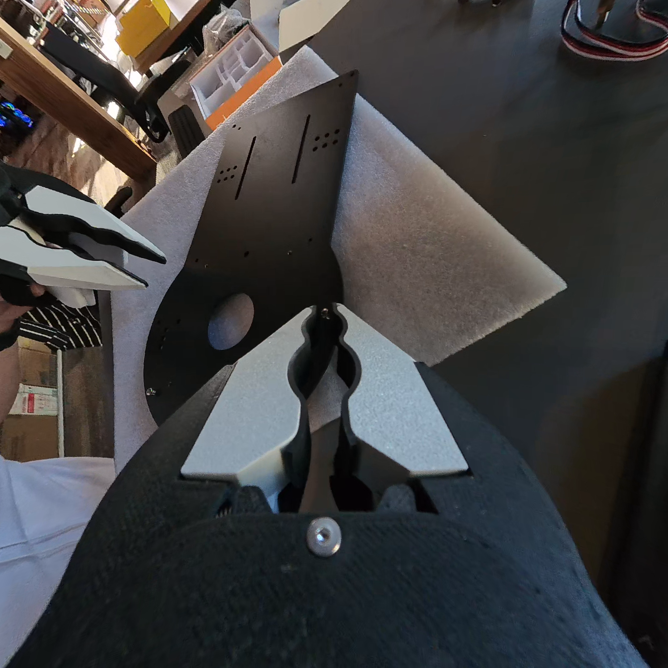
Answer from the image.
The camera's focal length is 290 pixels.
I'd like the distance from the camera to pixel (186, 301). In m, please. 0.214 m
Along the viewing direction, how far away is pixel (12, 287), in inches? 8.0 in
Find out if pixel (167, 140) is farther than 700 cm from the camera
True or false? False
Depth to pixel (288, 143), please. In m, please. 0.226 m
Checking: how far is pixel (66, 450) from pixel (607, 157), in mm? 2869 mm
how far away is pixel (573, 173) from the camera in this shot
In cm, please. 13.8 cm
